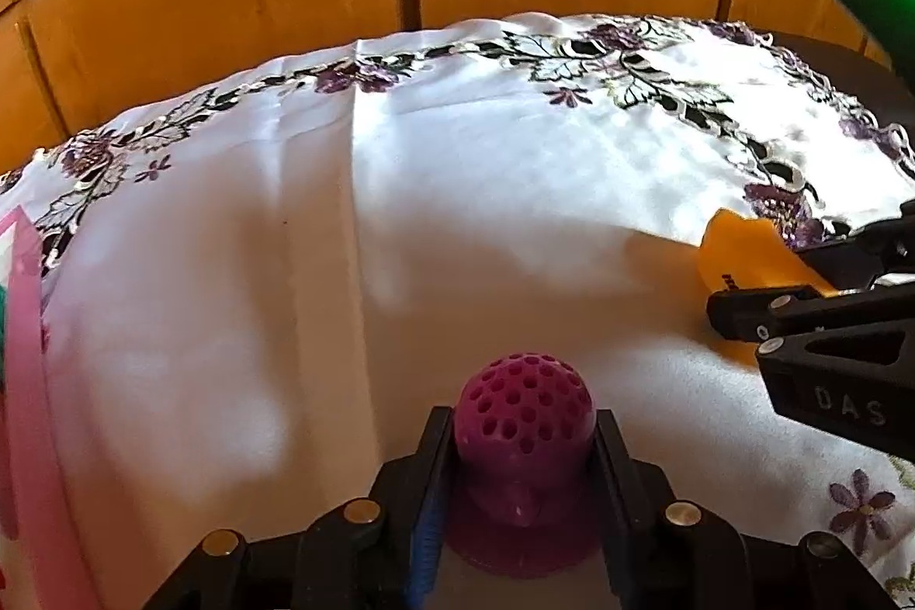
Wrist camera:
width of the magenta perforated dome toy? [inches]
1.0 in
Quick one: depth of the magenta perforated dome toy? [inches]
3.7 in
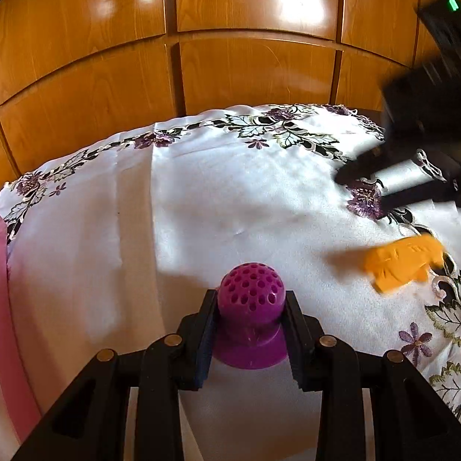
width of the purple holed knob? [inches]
1.0 in
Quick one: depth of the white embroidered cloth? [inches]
6.4 in
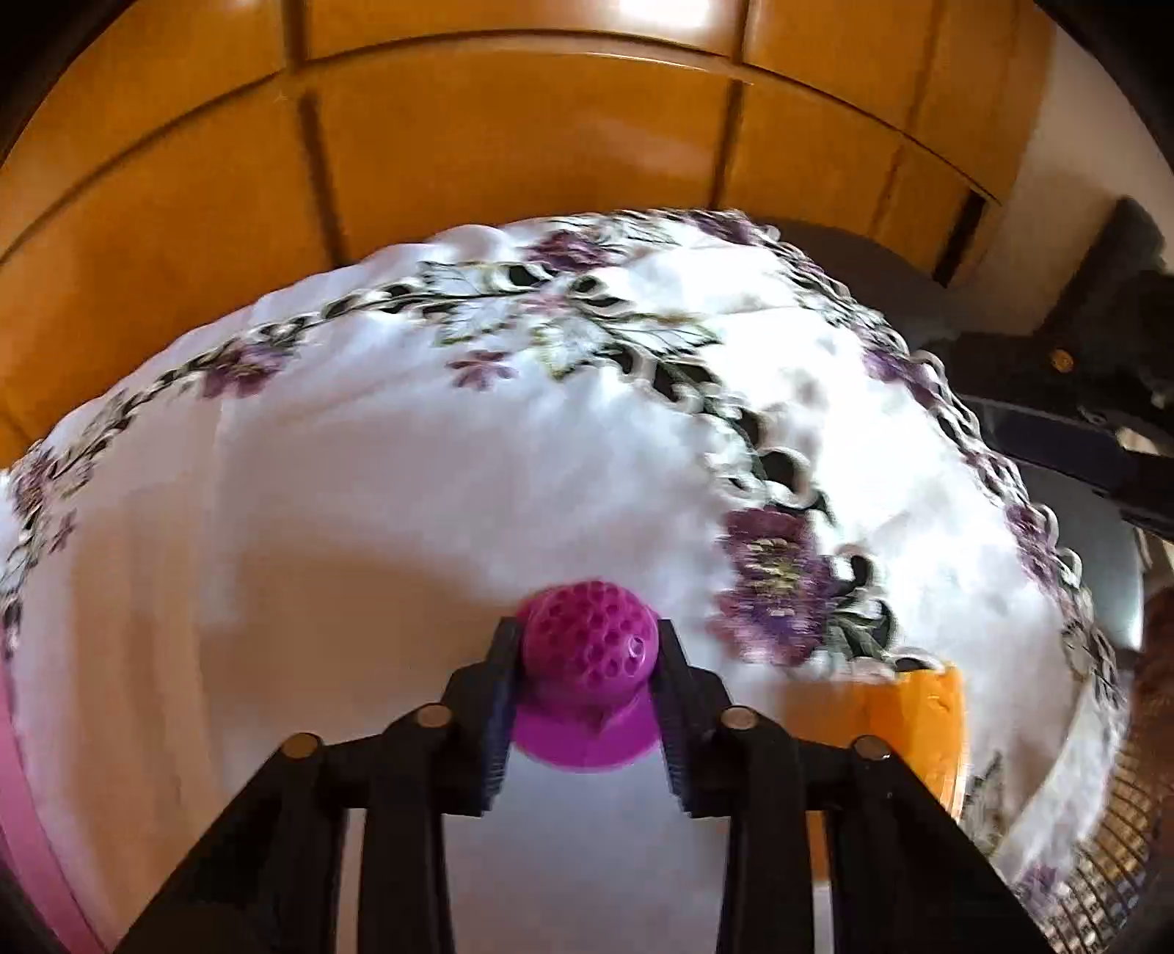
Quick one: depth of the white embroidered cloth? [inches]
5.4 in
